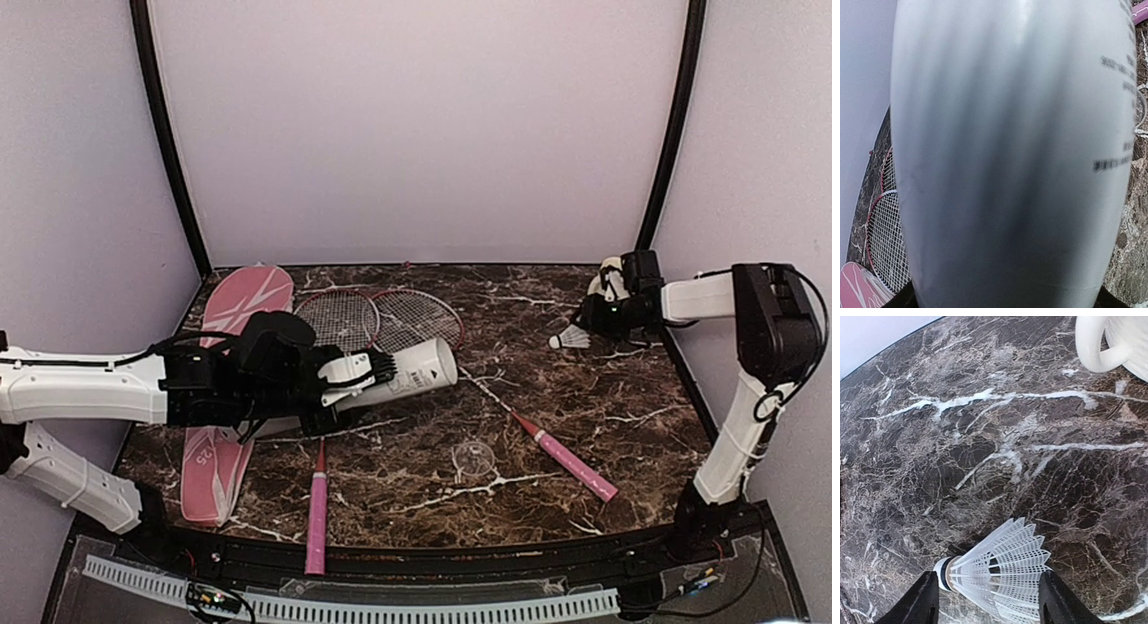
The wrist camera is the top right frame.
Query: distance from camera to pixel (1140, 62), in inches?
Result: 9.0
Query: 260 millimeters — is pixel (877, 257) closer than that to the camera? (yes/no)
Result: No.
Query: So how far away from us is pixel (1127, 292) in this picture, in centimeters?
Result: 16.5
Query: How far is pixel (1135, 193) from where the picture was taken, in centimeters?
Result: 19.6
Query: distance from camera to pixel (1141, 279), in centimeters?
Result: 16.3
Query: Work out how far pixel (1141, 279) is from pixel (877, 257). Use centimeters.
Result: 46.6
